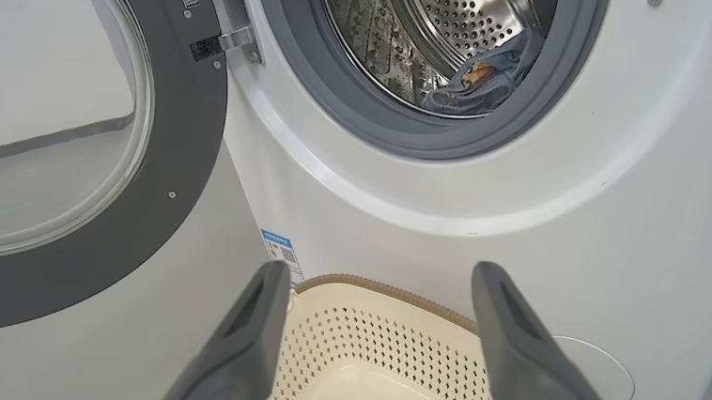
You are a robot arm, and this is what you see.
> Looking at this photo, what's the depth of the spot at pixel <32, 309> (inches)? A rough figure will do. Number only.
17
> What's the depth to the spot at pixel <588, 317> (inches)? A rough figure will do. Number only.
16
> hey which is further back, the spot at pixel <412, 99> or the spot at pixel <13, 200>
spot at pixel <412, 99>
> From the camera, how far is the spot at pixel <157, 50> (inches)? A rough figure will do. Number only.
17
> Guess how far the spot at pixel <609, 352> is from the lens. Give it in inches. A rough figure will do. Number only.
17
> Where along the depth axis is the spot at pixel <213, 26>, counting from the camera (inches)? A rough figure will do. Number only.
19
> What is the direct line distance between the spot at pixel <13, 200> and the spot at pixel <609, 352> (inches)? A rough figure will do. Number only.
22
